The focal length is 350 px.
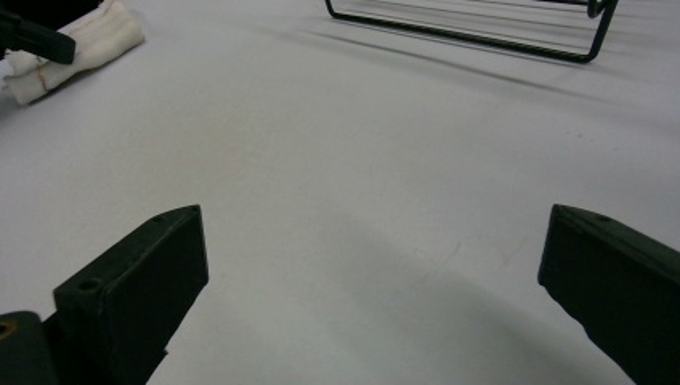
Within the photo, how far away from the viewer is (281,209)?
182 millimetres

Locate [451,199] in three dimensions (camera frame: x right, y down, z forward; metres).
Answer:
(0.051, 0.004, 0.159)

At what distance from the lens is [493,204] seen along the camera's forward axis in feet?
0.499

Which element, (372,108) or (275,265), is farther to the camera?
(372,108)

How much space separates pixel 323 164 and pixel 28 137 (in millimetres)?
298

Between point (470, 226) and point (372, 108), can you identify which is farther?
point (372, 108)

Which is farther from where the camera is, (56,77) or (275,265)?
(56,77)

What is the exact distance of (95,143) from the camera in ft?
0.898

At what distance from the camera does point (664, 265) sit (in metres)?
0.062

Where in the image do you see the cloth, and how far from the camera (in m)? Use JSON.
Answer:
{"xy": [79, 37], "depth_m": 0.369}

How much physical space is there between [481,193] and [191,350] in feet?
0.471

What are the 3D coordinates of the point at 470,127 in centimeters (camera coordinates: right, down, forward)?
(6.9, -3.4, 18.3)

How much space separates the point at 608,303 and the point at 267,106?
21.8 cm

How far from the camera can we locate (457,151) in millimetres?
175

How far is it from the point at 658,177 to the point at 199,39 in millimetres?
367

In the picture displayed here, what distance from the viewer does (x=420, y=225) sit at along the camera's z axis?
6.11 inches

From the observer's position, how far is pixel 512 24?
0.748 ft

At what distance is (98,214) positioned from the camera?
0.716 ft
